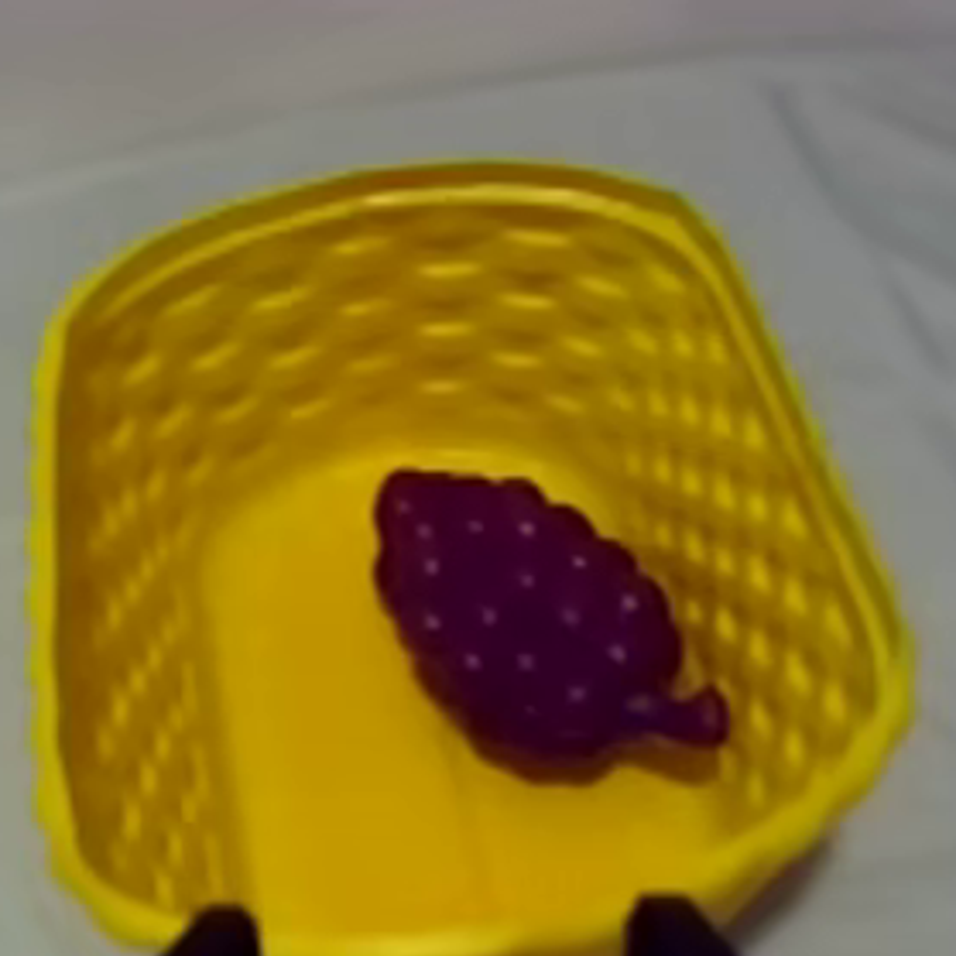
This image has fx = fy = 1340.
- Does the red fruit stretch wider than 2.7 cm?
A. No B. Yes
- B
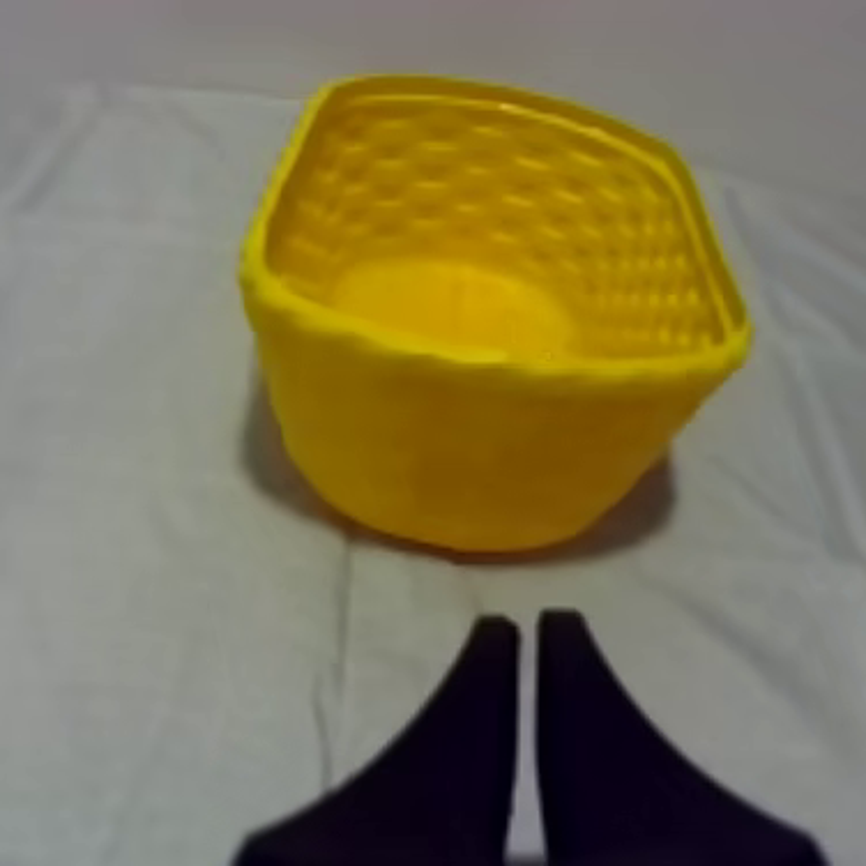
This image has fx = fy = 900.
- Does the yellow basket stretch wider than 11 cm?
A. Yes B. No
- A
